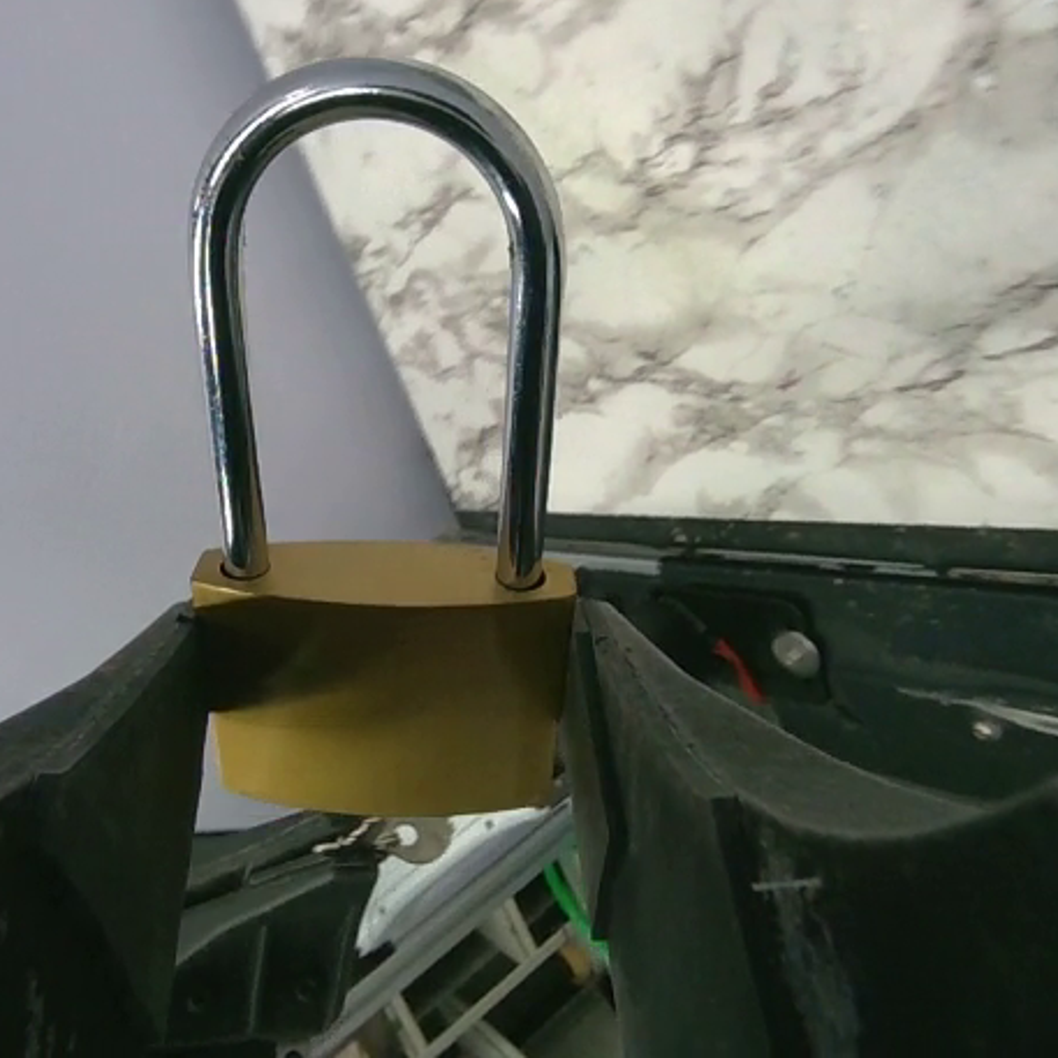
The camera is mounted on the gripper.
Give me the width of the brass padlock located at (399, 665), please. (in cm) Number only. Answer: 4.8
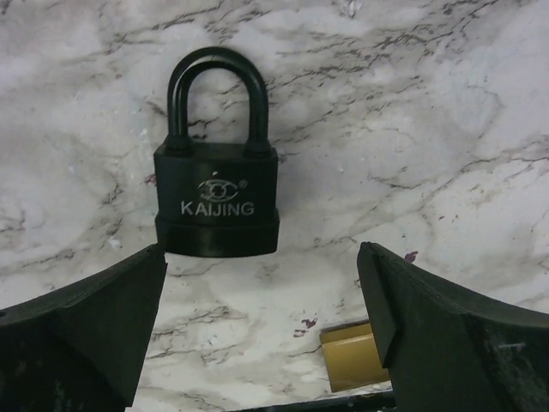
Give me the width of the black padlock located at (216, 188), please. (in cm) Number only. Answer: 5.1
